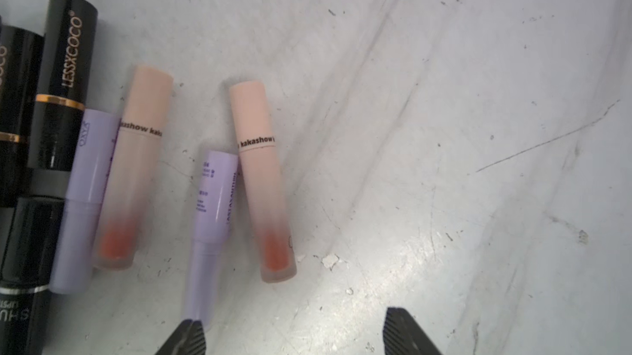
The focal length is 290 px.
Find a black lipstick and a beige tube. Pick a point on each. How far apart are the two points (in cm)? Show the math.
Black lipstick: pixel (23, 295), depth ≈ 12.6 cm
Beige tube: pixel (250, 104), depth ≈ 14.0 cm
Difference in the image plane ≈ 12.7 cm
Depth difference = 14.0 - 12.6 = 1.4 cm
Distance = sqrt(difference in the image plane^2 + depth difference^2) = sqrt(12.7^2 + 1.4^2) = 12.8 cm
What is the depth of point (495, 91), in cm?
16.0
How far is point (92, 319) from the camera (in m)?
0.14
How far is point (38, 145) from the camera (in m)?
0.13
